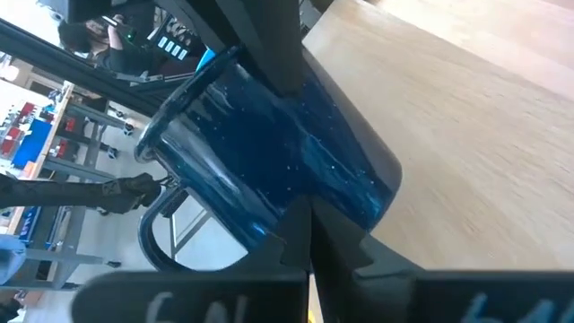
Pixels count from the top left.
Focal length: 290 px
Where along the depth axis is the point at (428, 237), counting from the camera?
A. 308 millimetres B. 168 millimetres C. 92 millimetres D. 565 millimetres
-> B
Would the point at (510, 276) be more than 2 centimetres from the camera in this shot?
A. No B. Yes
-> B
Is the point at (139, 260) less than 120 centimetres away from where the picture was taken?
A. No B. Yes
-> A
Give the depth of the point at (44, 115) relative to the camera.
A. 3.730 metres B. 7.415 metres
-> A
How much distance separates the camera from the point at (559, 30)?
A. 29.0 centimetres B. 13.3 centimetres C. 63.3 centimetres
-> A
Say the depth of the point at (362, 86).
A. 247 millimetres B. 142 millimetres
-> A
